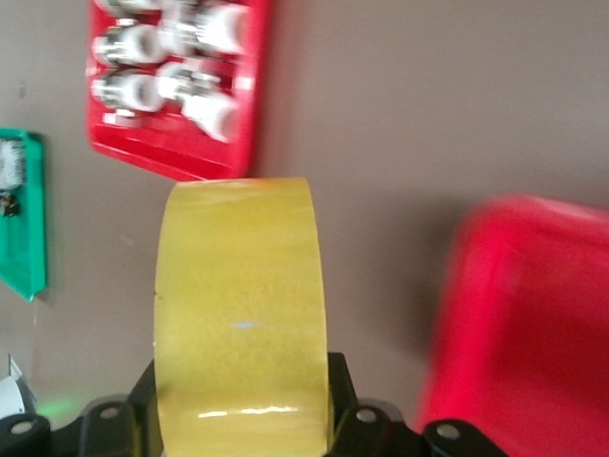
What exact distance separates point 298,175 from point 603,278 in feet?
0.773

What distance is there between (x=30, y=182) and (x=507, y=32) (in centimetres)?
81.2

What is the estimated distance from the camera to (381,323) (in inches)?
14.18

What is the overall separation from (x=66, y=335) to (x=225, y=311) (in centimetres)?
82.0

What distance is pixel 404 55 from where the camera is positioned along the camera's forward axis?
0.322 metres

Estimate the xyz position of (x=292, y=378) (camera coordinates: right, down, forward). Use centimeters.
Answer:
(-0.3, 4.0, 12.3)

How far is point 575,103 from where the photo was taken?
0.845 ft

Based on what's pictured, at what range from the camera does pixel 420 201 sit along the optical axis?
327mm

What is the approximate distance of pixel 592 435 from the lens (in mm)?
270

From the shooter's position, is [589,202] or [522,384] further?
[522,384]

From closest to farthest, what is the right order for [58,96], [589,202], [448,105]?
1. [589,202]
2. [448,105]
3. [58,96]

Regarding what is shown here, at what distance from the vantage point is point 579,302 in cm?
26.7

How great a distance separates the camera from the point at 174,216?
0.140m

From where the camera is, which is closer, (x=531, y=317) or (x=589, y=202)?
(x=589, y=202)

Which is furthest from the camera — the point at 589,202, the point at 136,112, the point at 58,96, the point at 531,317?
the point at 58,96

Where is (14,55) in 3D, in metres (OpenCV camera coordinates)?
(-0.585, -0.349, 0.863)

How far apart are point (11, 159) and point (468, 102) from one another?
0.850 m

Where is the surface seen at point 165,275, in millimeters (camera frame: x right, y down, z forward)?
(-40, 14, 129)

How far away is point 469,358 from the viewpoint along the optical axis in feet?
0.978

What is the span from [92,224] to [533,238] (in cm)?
62.8

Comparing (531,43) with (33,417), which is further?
(531,43)

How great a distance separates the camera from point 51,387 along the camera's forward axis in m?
0.890

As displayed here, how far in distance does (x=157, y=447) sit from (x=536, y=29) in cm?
28.9
